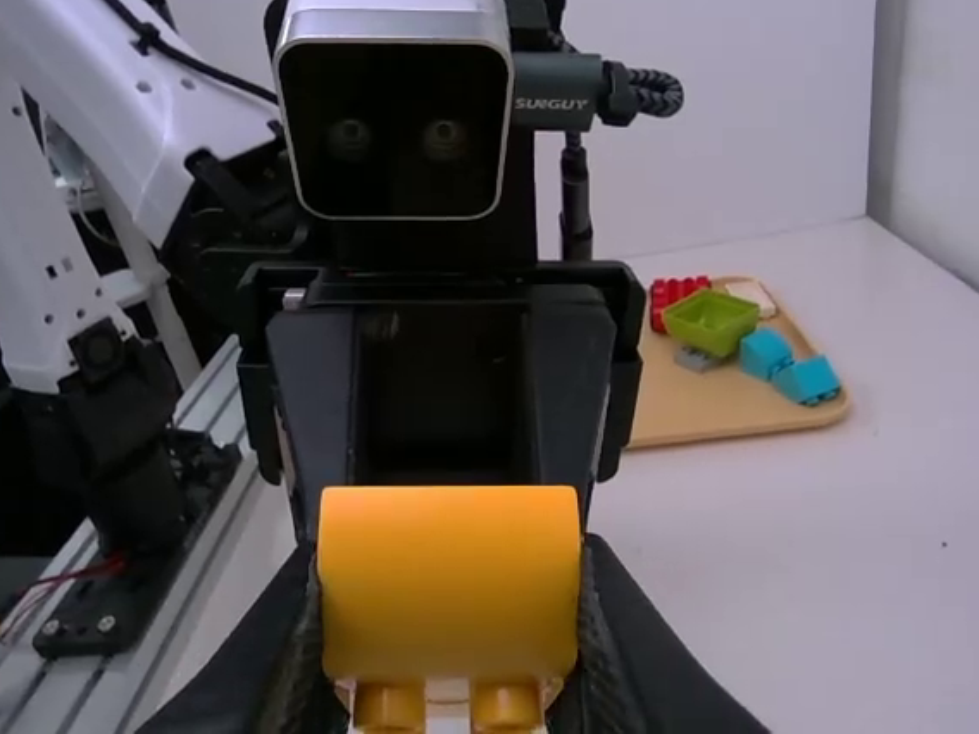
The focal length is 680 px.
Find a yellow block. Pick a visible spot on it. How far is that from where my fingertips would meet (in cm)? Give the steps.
Where the fingertips would meet: pixel (453, 576), depth ≈ 9.5 cm
Yellow block: pixel (448, 583), depth ≈ 7.9 cm
Forward = object depth - fingertip depth = 7.9 - 9.5 = -1.6 cm
Right of the fingertips ≈ -0.1 cm
Down from the fingertips ≈ -0.5 cm
Distance = √(forward² + right² + down²) = √((-1.6)² + (-0.1)² + (-0.5)²) = 1.7 cm
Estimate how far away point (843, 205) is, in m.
0.832
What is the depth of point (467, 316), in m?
0.152
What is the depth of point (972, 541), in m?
0.397
